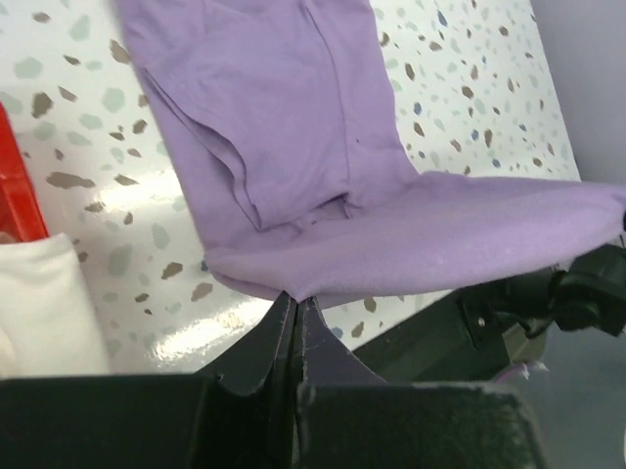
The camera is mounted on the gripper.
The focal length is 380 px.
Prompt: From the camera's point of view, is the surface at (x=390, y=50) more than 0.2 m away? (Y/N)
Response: Y

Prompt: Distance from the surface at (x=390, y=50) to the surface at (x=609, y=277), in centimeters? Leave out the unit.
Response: 33.8

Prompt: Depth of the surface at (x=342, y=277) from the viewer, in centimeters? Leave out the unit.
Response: 14.8

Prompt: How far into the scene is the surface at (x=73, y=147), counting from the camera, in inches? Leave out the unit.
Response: 11.5

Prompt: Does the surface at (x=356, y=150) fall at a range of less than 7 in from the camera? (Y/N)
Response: N

